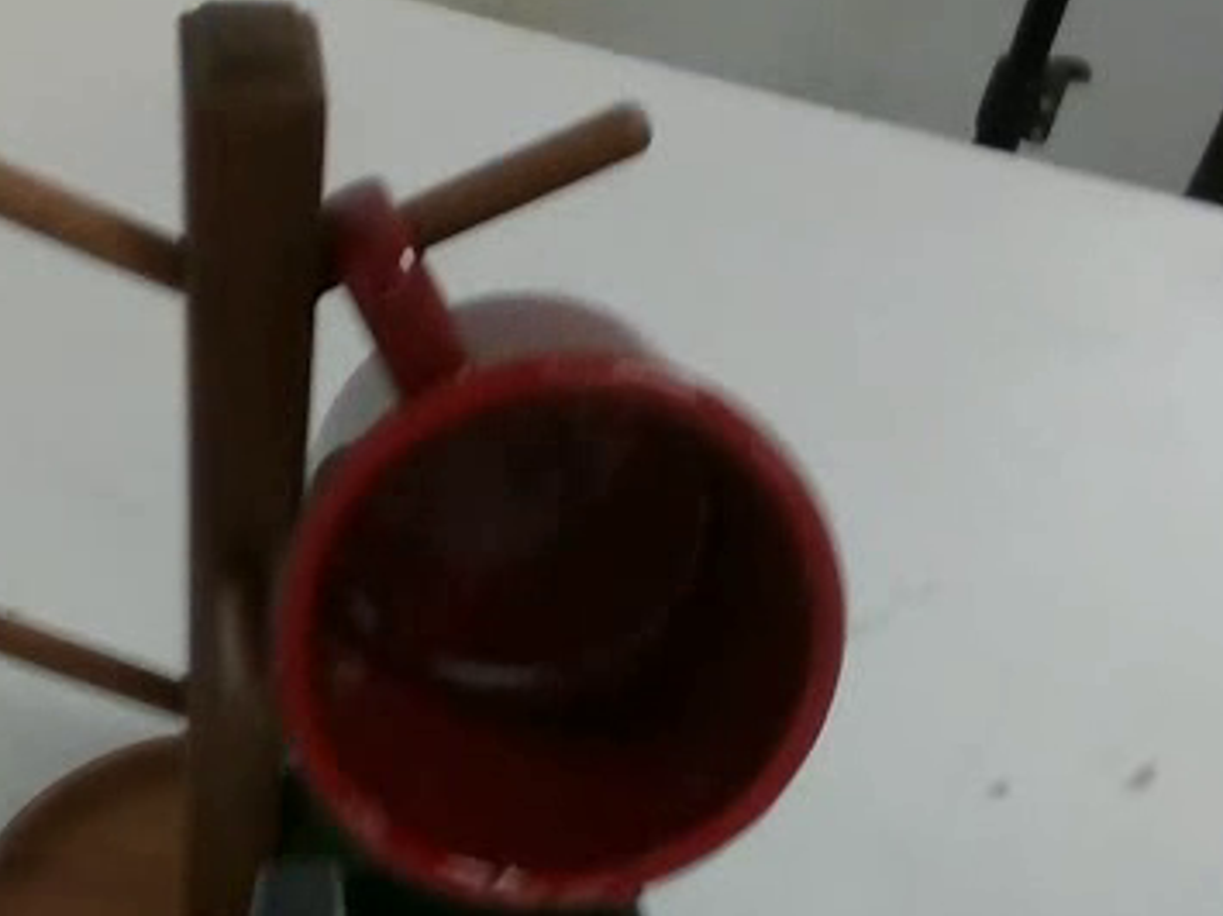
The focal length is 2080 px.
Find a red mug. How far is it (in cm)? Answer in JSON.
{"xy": [559, 628], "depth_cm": 44.6}
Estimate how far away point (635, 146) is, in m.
0.345
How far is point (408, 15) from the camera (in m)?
0.844
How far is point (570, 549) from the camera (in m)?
0.440
